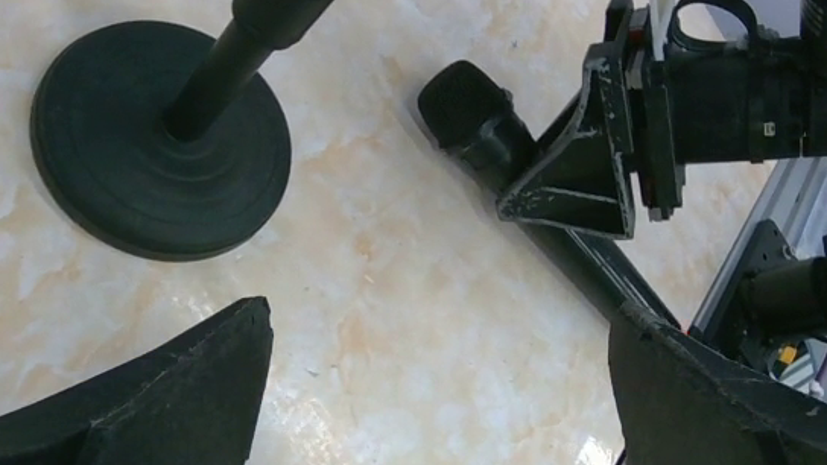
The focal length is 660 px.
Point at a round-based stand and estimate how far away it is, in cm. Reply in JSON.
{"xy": [169, 196], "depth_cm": 27.3}
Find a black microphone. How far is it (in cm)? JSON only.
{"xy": [473, 126], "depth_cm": 36.1}
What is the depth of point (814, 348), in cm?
59.8
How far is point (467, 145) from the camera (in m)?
0.365
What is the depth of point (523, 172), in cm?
36.9
